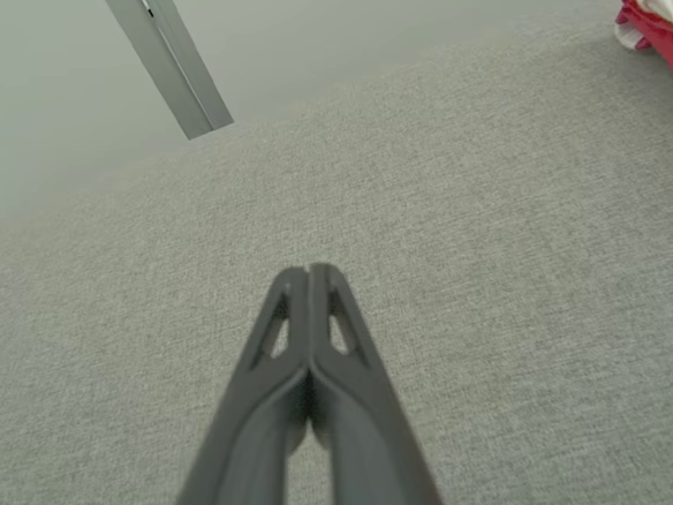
The z-distance from the camera to point 368,44 is 71.1 cm.
Between point 189,5 and point 176,466, the one that lies farther from the camera is point 189,5.
Along the camera's viewing axis, point 24,488 is 22.7 cm out.
Weighing point 391,225 against point 440,97 for camera distance, the nearer is point 391,225.
